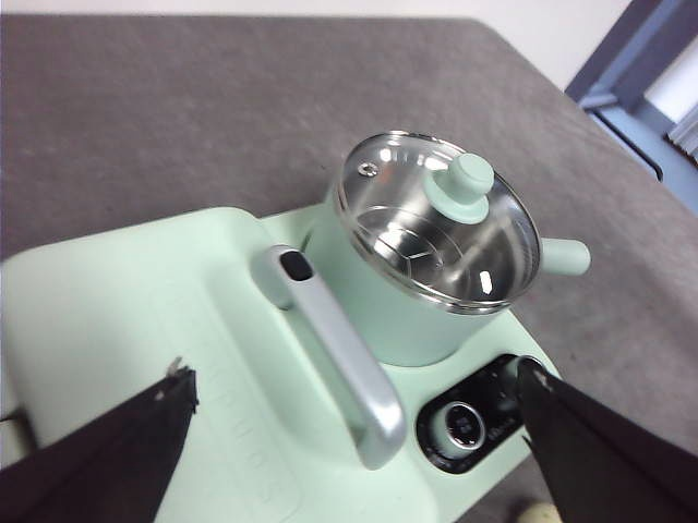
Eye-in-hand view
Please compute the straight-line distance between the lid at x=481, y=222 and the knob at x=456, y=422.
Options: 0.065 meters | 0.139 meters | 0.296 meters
0.139 meters
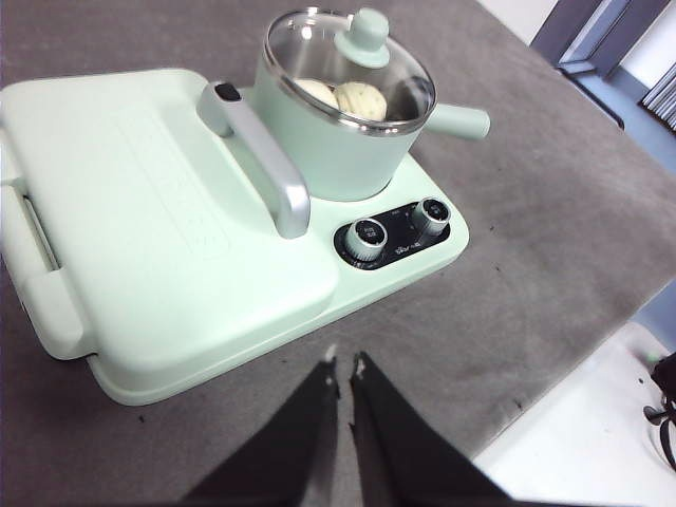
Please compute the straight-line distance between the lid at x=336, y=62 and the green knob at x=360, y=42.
0.028 meters
